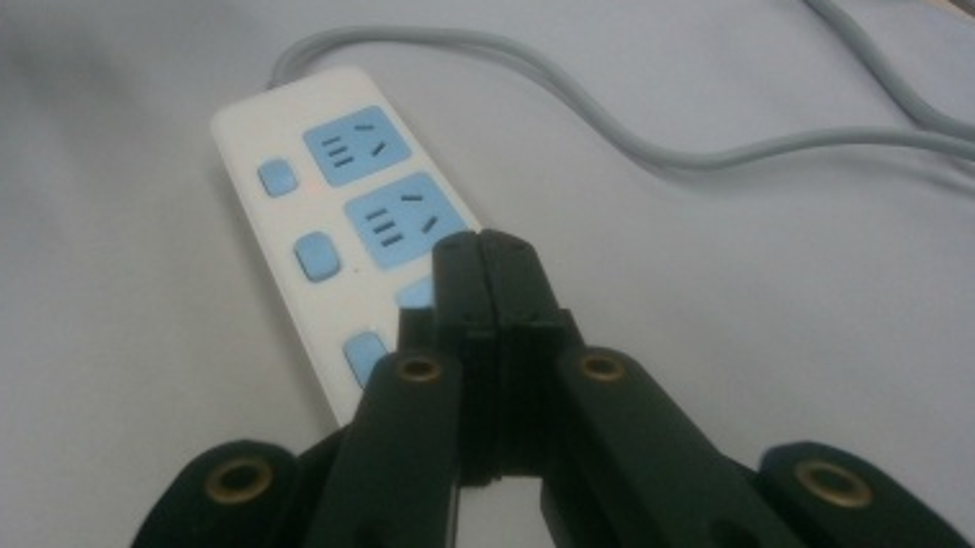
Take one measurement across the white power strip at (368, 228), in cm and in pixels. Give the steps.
Physical span ≈ 6.9 cm
Opposite edges: (273, 270), (455, 191)
Apparent span = √((455 - 273)² + (270 - 191)²) = 198 px
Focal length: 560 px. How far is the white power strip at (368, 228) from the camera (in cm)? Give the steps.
Depth = focal length × physical span / apparent span = 560 × 6.9 / 198 = 19.5 cm
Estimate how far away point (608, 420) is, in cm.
6.1
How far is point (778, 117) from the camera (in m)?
0.261
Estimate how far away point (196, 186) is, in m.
0.247
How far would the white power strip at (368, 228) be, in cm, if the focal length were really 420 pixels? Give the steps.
Depth = focal length × physical span / apparent span = 420 × 6.9 / 198 = 14.6 cm
